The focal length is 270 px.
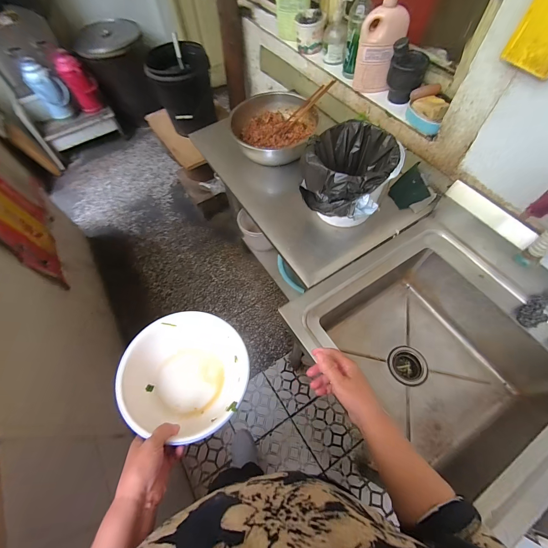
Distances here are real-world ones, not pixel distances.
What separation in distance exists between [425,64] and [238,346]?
886mm

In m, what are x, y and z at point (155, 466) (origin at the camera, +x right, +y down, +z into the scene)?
(-0.162, 0.264, 0.376)

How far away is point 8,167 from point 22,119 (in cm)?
115.1

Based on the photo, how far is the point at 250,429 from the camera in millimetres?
1261

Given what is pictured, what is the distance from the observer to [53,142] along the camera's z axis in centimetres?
204.8

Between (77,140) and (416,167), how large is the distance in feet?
8.048

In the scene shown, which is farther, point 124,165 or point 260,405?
point 124,165

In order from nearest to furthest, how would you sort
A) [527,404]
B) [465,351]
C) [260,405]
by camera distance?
[527,404] → [465,351] → [260,405]

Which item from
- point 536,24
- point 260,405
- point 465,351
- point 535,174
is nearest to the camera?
point 536,24

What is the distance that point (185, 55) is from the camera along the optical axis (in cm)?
130.3

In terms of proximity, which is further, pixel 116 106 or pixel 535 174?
pixel 116 106

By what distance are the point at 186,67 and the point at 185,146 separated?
13.48 inches

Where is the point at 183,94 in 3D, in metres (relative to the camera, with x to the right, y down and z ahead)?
(-0.441, -0.873, 1.332)

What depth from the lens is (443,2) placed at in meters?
0.742

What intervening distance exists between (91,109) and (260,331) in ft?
6.857

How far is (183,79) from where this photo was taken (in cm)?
130.2

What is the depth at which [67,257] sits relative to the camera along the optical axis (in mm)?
1333

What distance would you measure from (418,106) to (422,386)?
0.809 metres

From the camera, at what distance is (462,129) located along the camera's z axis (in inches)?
27.15

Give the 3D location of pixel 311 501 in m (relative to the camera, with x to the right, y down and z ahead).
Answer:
(0.037, 0.222, 0.268)

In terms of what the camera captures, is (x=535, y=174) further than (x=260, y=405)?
No

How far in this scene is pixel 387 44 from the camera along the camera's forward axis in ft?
2.535

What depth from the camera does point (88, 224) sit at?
73.53 inches
